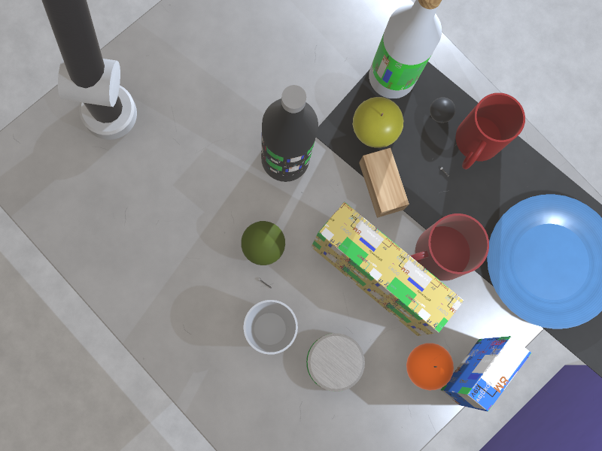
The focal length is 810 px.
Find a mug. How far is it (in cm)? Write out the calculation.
Location: (494, 123)
Opposite edges: (470, 112), (502, 148)
Apparent size = √((502 − 470)² + (148 − 112)²) = 48 px
Actual size ≈ 7.2 cm
Depth = focal length × actual size / apparent size = 810 × 7.2 / 48 = 121.5 cm
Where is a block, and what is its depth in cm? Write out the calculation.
Location: (384, 183)
Opposite edges: (374, 152), (393, 212)
Apparent size = √((393 − 374)² + (212 − 152)²) = 63 px
Actual size ≈ 9.5 cm
Depth = focal length × actual size / apparent size = 810 × 9.5 / 63 = 122.1 cm
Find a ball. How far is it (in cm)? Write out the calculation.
Location: (262, 243)
Opposite edges: (241, 243), (284, 243)
Apparent size = 284 − 241 = 43 px
Actual size ≈ 6.4 cm
Depth = focal length × actual size / apparent size = 810 × 6.4 / 43 = 120.6 cm
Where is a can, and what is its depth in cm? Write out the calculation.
Location: (335, 362)
Opposite edges: (315, 342), (356, 382)
Apparent size = √((356 − 315)² + (382 − 342)²) = 57 px
Actual size ≈ 8.5 cm
Depth = focal length × actual size / apparent size = 810 × 8.5 / 57 = 120.8 cm
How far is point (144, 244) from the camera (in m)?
1.235
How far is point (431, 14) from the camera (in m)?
1.035
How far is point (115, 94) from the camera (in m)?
1.124
